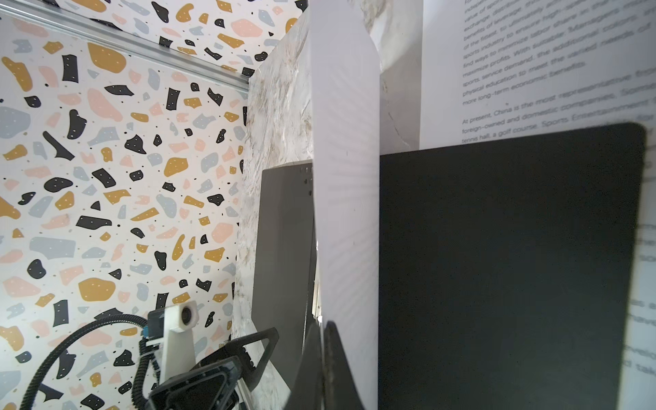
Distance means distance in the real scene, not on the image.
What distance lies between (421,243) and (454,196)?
0.137 ft

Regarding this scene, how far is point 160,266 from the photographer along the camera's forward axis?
1.989 ft

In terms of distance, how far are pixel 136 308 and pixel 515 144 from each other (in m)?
0.794

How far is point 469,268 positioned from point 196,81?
73.3 cm

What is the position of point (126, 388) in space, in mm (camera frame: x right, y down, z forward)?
(-499, 442, 581)

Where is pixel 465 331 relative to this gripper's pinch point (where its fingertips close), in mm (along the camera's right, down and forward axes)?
(95, 30, 58)

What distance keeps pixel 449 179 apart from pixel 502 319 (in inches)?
3.46

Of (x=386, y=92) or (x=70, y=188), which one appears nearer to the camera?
(x=386, y=92)

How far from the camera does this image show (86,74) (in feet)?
1.664

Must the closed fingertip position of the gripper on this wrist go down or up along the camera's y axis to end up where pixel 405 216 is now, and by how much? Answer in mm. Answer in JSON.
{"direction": "up", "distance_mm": 40}

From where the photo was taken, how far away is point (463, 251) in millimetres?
156

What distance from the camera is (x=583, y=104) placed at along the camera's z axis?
0.380 ft

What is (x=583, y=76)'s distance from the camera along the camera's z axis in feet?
0.383

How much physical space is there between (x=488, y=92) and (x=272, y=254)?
371mm

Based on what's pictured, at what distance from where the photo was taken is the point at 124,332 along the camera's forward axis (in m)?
0.573

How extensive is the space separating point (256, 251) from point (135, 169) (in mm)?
374

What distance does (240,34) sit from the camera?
0.496m

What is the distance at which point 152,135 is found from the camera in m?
0.580

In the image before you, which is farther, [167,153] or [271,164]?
[167,153]

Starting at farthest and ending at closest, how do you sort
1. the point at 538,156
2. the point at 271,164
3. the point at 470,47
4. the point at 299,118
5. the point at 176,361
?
the point at 271,164
the point at 299,118
the point at 176,361
the point at 470,47
the point at 538,156

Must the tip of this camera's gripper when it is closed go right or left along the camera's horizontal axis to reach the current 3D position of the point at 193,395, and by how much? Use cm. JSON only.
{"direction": "left", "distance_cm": 12.2}

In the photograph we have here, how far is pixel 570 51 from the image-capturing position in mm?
121

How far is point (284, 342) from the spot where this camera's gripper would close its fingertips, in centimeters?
31.4

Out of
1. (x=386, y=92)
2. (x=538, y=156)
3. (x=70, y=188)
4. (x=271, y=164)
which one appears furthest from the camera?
(x=70, y=188)

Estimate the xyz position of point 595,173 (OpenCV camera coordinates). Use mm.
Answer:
(130, -13, 109)

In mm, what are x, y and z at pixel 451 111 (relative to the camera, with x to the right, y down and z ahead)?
(95, -64, 171)
